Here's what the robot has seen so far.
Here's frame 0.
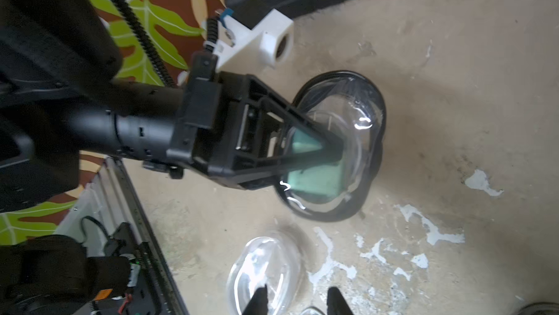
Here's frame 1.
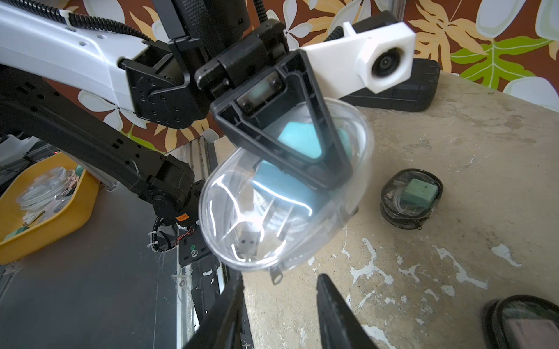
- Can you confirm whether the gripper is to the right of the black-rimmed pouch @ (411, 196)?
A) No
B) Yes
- A) No
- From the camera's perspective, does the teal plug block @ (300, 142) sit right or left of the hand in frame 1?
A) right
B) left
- A) right
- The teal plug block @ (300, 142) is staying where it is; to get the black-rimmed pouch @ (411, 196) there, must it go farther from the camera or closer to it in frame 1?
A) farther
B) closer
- B) closer
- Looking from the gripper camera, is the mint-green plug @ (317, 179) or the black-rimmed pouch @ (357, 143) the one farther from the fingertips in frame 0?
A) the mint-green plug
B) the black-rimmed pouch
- B) the black-rimmed pouch
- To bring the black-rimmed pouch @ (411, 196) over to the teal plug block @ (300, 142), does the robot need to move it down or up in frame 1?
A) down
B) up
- B) up
